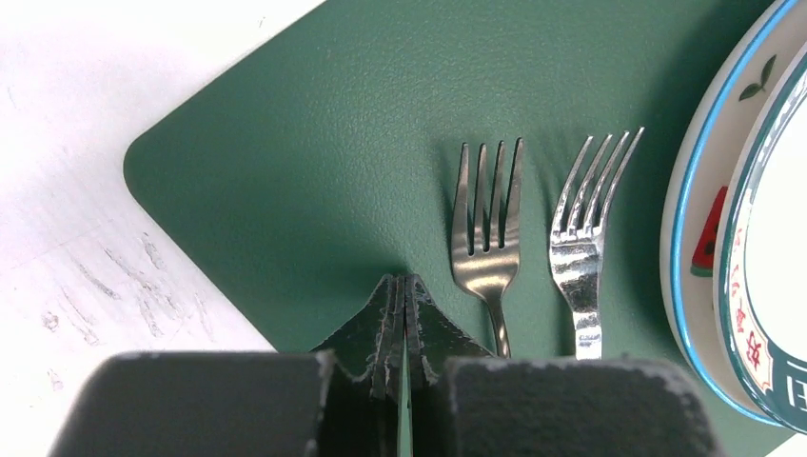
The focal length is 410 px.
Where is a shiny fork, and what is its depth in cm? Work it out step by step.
Location: (485, 256)
Edge pixels: (451, 246), (518, 248)
Apparent span = sqrt((518 - 451)**2 + (248 - 246)**2) = 67 px
Real span ~ 2.7 cm
Depth = focal length * real span / apparent span = 410 * 2.7 / 67 = 16.5 cm
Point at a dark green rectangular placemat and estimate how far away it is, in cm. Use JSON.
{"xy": [292, 175], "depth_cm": 13.9}
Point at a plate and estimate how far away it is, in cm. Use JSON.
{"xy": [752, 70], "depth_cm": 13.1}
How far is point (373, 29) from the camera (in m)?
0.130
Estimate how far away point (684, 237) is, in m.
0.146
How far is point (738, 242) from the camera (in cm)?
14.3
